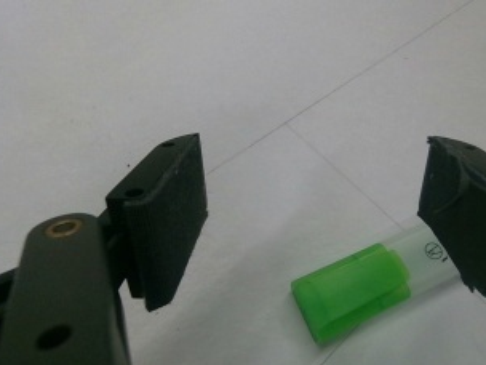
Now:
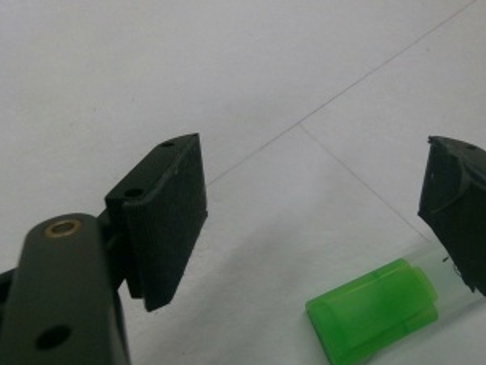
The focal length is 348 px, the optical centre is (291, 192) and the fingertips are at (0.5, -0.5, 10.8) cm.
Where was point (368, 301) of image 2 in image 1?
[348, 280]
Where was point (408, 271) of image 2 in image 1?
[384, 254]
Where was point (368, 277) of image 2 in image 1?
[348, 259]
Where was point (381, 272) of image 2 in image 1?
[360, 255]
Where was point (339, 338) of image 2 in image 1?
[321, 314]
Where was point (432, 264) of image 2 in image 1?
[406, 248]
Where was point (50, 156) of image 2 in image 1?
[51, 149]
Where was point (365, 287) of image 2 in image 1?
[345, 268]
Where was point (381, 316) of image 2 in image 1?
[359, 293]
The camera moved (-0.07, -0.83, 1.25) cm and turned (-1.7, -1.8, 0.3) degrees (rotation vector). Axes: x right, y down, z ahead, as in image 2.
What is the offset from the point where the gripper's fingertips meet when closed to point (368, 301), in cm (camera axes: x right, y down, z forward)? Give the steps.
Match in image 1: (348, 280)
Lens distortion: small
Without the rotation = (348, 280) rotated by (1.7, 1.8, -0.3) degrees = (359, 269)
Parallax in y = 269 - 301 = -32 px
Pixels from centre = 269 - 192 = 77 px
Depth = (focal length * move down - pixels from centre * move ahead) / parallax = (348 * (-0.83) - 77 * 1.25) / (-32) = (-288.84 - 96.25) / (-32) = -385.09 / (-32) = 12.0 cm
Right of the camera = (x - centre x) * depth / focal length = (368 - 291) * 12.0 / 348 = 2.7 cm
Down from the camera = (y - centre y) * depth / focal length = (301 - 192) * 12.0 / 348 = 3.8 cm
From the fingertips = (right, down, depth) - fingertips = (2.7, 3.8, 12.0) - (0.5, -0.5, 10.8) = (2.2, 4.3, 1.2) cm
If I closed now, would that point be between the fingertips? no
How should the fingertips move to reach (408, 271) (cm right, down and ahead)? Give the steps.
Match in image 1: (384, 254)
Lens distortion: small
Without the rotation = (384, 254) rotated by (1.7, 1.8, -0.3) degrees = (396, 243)
Parallax in y = 243 - 271 = -28 px
Pixels from centre = 243 - 192 = 51 px
Depth = (focal length * move down - pixels from centre * move ahead) / parallax = (348 * (-0.83) - 51 * 1.25) / (-28) = (-288.84 - 63.75) / (-28) = -352.59 / (-28) = 12.6 cm
Right of the camera = (x - centre x) * depth / focal length = (408 - 291) * 12.6 / 348 = 4.2 cm
Down from the camera = (y - centre y) * depth / focal length = (271 - 192) * 12.6 / 348 = 2.9 cm
From the fingertips = (right, down, depth) - fingertips = (4.2, 2.9, 12.6) - (0.5, -0.5, 10.8) = (3.7, 3.4, 1.8) cm
If I closed now, would that point be between the fingertips? no
